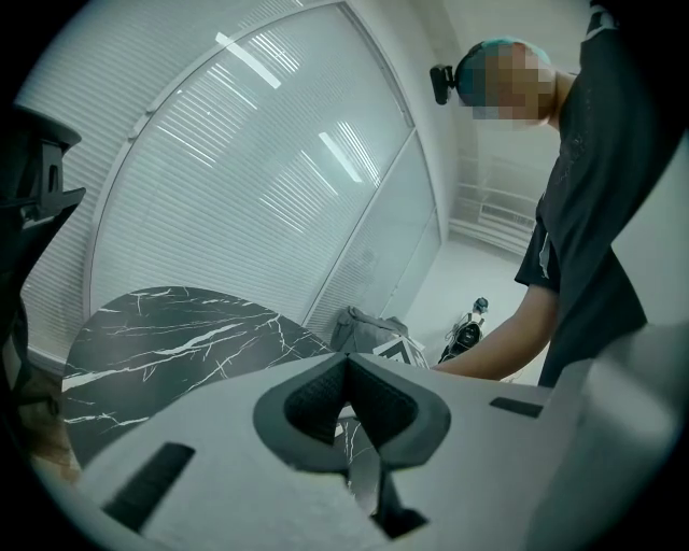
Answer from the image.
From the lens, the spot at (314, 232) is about 834 mm away.
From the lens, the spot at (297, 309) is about 945 mm away.
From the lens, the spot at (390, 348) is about 245 mm away.
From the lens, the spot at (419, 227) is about 1700 mm away.
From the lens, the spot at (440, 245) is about 2638 mm away.
